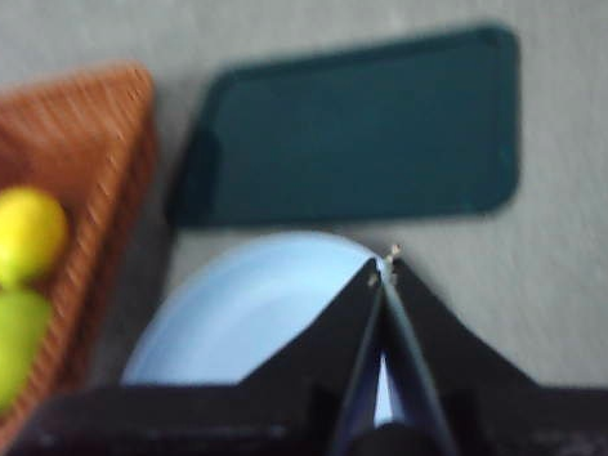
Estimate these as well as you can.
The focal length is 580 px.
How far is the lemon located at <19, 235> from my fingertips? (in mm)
373 mm, roughly.
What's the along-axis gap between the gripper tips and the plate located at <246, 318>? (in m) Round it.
0.21 m from the fingertips.
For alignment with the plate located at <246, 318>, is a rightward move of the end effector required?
Nope
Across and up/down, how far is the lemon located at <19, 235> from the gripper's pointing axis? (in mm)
The gripper should go 249 mm to the left and 120 mm down.
